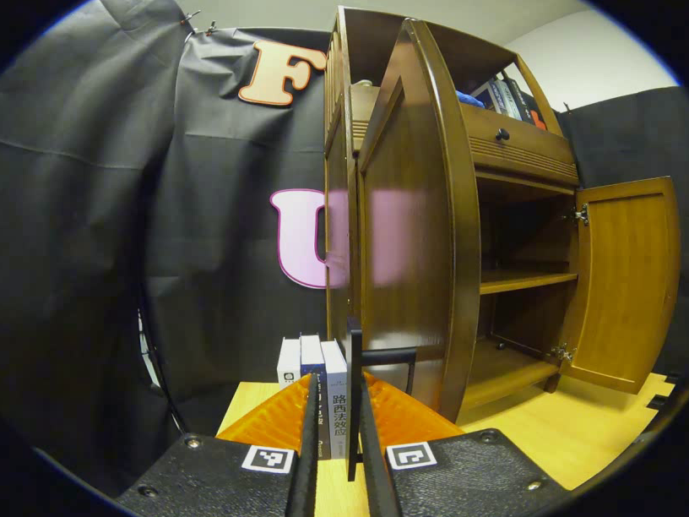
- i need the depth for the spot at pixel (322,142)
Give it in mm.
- 704 mm
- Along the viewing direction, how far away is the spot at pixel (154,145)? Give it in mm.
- 382 mm
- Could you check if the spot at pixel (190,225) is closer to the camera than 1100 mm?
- Yes
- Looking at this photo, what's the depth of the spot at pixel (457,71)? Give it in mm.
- 624 mm
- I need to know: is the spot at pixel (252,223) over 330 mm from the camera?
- Yes
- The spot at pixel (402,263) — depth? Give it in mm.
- 171 mm
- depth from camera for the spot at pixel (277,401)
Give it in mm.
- 103 mm
